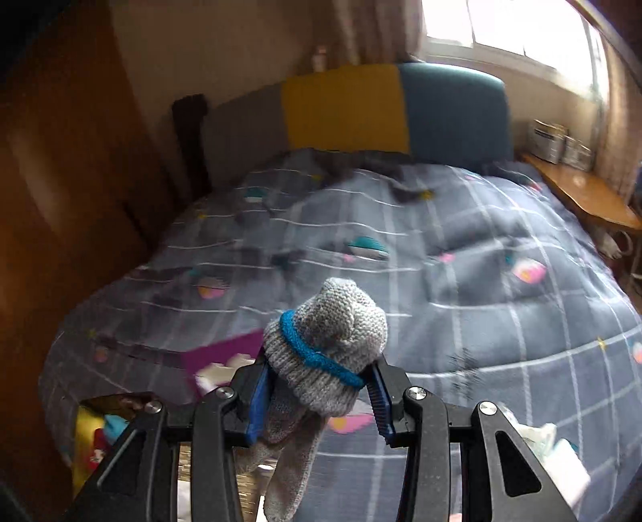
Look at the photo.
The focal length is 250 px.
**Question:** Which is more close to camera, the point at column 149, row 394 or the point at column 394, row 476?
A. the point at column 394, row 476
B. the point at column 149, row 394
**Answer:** A. the point at column 394, row 476

